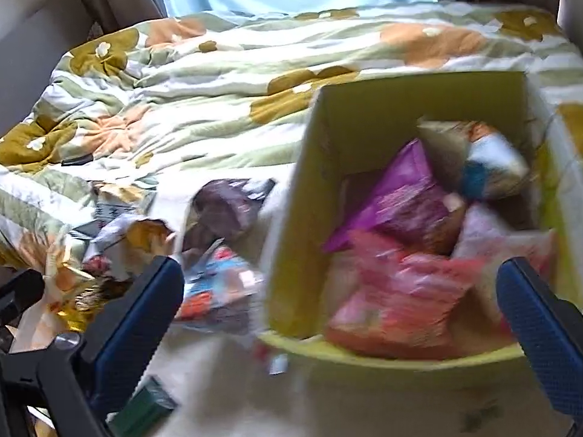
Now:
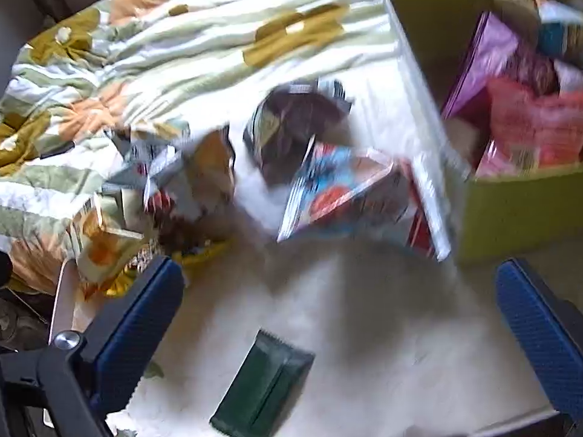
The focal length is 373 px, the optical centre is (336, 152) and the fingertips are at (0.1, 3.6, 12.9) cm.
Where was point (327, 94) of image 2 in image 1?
[253, 196]
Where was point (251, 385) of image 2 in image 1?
[134, 410]
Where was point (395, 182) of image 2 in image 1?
[250, 304]
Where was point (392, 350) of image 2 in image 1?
[231, 424]
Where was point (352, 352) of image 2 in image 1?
[204, 414]
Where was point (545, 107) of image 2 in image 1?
[412, 268]
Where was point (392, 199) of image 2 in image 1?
[245, 317]
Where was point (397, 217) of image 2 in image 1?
[246, 331]
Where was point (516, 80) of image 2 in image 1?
[399, 231]
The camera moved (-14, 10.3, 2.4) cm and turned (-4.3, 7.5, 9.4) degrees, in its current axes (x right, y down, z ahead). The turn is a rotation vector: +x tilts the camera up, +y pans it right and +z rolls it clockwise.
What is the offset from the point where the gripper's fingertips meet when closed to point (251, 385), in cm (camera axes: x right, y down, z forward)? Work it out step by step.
Same point in image 1: (134, 410)
Lens distortion: too large to triangulate
Depth by eye ~ 25.7 cm
Right of the camera ~ -7.0 cm
Down from the camera ~ 19.1 cm
Offset = (right, down, depth) - fingertips = (-7.0, 19.1, 25.7) - (0.1, 3.6, 12.9) = (-7.1, 15.5, 12.8) cm
If I closed now, would that point be between the fingertips? no
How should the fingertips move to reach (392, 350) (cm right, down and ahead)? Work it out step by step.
Same point in image 1: (231, 424)
Lens distortion: too large to triangulate
Depth by eye ~ 26.2 cm
Right of the camera ~ 4.4 cm
Down from the camera ~ 15.6 cm
Offset = (right, down, depth) - fingertips = (4.4, 15.6, 26.2) - (0.1, 3.6, 12.9) = (4.3, 12.0, 13.3) cm
If I closed now, would that point be between the fingertips? no
